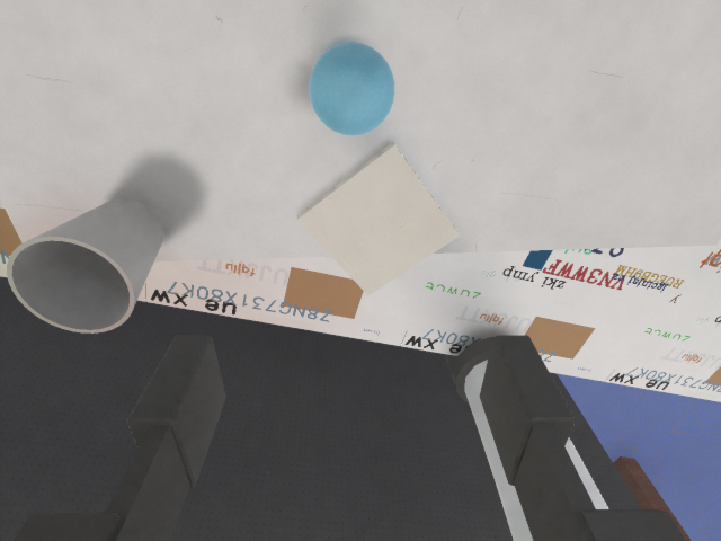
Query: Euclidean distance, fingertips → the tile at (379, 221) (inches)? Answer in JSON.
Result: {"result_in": 9.6}
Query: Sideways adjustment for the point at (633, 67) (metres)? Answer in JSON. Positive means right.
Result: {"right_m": 0.206}
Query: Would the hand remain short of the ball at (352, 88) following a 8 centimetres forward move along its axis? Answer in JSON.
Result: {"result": true}
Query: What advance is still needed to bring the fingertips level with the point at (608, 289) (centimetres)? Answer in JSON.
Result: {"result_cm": 25.6}
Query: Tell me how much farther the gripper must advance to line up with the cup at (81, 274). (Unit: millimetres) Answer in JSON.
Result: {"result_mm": 190}
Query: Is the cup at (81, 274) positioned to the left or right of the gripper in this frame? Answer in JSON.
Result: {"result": "left"}
